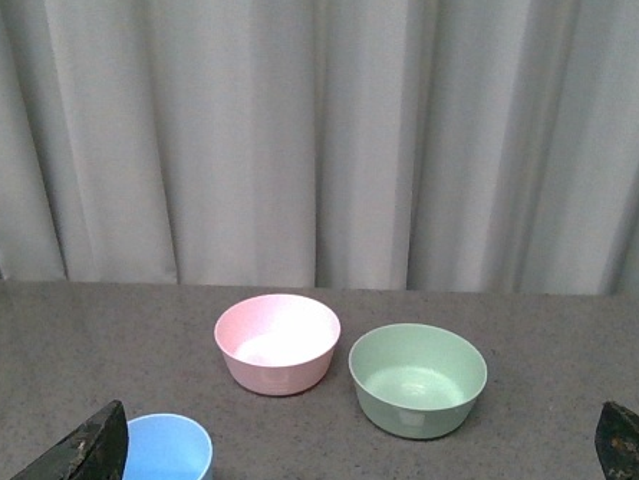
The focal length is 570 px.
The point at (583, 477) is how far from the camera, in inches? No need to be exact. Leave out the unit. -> 17
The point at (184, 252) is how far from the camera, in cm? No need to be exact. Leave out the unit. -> 71
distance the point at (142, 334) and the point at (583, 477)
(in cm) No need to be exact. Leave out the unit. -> 45
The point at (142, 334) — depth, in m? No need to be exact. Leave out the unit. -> 0.61
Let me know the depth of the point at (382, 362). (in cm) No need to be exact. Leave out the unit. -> 54
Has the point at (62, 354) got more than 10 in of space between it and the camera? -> yes
